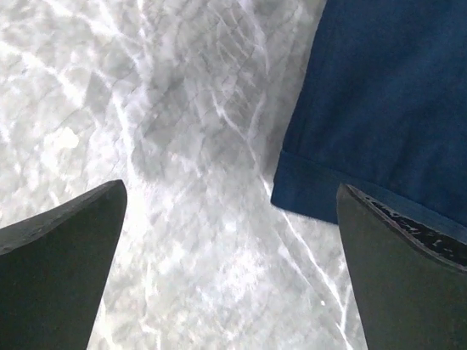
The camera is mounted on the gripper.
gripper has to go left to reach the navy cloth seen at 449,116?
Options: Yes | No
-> No
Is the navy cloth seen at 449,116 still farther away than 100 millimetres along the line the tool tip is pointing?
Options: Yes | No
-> No
